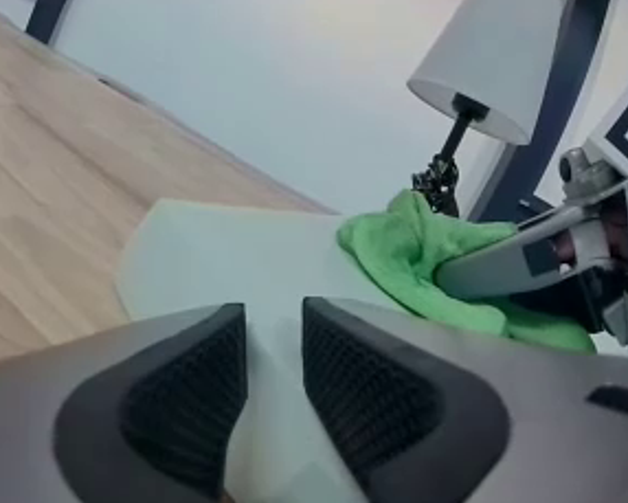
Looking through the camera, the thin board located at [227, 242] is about 6.1in away.
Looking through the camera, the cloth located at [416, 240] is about 8.9in away.
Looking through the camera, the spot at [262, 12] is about 29.6in away.
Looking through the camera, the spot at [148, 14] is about 31.0in away.
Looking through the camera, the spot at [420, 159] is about 33.1in away.
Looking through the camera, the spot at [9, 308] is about 4.5in away.
